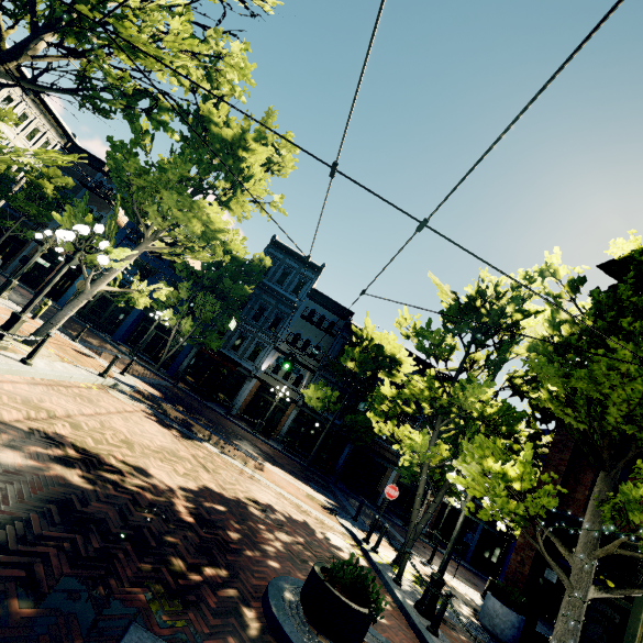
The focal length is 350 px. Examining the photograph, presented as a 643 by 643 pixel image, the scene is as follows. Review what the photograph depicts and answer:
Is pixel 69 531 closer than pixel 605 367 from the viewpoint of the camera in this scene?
Yes

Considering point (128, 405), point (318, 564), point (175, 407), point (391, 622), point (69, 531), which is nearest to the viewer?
point (69, 531)

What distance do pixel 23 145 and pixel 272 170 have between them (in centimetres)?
3200

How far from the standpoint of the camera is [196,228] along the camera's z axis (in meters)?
10.6

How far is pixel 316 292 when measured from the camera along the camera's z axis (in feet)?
100

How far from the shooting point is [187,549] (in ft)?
16.5

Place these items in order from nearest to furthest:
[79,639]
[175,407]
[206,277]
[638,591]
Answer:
1. [79,639]
2. [638,591]
3. [175,407]
4. [206,277]

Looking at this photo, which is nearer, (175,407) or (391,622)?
(391,622)

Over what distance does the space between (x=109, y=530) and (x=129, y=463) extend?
8.32ft

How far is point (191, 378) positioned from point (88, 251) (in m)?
19.8

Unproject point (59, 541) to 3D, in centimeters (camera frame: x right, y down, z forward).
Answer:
(-274, 230, 368)

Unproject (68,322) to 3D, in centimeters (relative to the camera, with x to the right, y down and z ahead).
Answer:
(-1572, 6, 2161)

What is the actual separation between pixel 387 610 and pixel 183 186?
11.1m

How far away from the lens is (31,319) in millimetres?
14230

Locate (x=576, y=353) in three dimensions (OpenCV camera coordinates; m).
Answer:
(5.17, 0.64, 7.23)

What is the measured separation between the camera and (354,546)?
11.0 metres

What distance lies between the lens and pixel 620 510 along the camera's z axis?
224 inches

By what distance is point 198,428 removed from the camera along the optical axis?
14.1 m

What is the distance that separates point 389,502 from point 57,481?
27621 millimetres

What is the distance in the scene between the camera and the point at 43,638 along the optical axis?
264 centimetres

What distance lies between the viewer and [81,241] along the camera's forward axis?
339 inches

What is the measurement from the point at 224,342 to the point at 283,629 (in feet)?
82.7

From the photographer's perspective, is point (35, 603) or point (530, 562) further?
point (530, 562)
